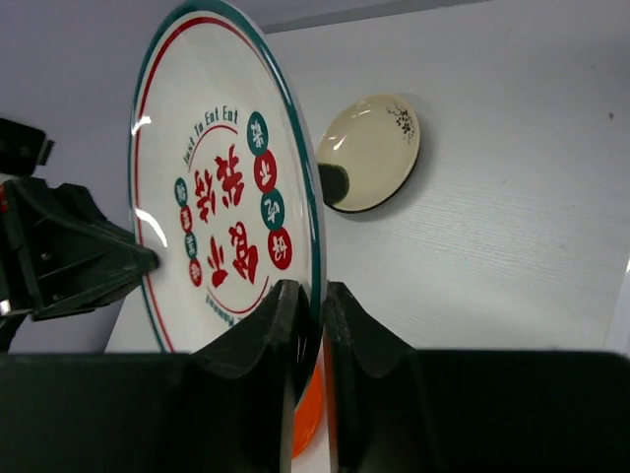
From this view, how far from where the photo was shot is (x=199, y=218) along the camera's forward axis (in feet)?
0.698

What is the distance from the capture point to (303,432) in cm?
42.6

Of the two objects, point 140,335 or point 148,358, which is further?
point 140,335

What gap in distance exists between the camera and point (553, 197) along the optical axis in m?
0.349

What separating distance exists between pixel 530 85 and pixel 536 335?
0.808 feet

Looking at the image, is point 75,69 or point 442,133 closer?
point 442,133

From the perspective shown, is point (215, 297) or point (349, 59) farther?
point (349, 59)

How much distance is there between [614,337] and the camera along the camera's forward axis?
0.297 meters

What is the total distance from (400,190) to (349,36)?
0.277 m

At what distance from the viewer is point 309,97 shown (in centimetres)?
59.1

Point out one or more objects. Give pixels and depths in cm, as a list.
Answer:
- cream plate (373, 152): 48.0 cm

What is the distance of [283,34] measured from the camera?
0.684m

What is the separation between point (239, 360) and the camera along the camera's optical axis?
73mm

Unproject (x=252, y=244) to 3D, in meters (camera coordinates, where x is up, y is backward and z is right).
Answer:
(-0.004, -0.175, -0.027)

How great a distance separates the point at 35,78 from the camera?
0.613 meters

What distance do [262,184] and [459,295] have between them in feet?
0.927

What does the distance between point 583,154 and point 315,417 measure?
14.56 inches

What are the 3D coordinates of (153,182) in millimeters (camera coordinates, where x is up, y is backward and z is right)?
(33, -244, -100)
